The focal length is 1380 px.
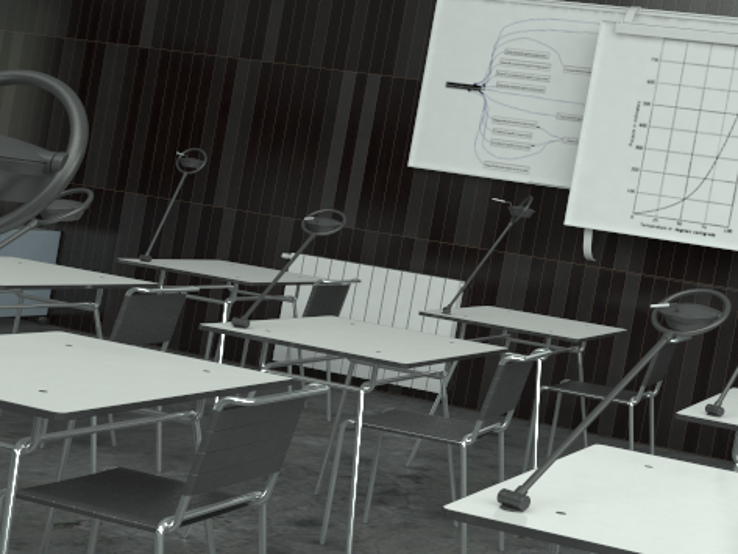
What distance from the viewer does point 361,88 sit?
25.8 feet

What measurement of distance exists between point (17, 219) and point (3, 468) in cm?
415

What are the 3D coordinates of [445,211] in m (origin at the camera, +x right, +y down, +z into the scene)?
(0.42, -0.36, 7.63)

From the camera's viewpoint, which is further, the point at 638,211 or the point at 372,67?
the point at 372,67

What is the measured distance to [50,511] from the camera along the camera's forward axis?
12.0ft

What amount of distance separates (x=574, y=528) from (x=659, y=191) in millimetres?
4893

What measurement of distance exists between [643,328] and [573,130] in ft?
3.66

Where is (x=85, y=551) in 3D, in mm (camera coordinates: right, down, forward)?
(-800, 779, 4064)

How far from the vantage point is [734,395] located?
4293mm

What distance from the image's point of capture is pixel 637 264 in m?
7.17

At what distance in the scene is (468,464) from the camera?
19.8 ft

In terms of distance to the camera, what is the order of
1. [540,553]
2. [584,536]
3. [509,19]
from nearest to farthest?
[584,536] < [540,553] < [509,19]

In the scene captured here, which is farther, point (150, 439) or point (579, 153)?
point (579, 153)

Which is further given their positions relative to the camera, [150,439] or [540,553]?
[150,439]

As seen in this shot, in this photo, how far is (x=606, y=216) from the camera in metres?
7.01

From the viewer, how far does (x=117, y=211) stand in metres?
8.53

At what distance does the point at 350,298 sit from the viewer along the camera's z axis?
7.78 metres

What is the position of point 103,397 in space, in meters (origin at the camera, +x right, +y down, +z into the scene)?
(-0.52, 0.24, 2.84)

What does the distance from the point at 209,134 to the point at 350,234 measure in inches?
43.0

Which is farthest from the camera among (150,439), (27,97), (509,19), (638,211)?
(27,97)

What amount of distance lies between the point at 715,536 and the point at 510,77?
5.39m

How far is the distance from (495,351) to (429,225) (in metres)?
3.06

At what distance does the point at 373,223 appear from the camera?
782 cm
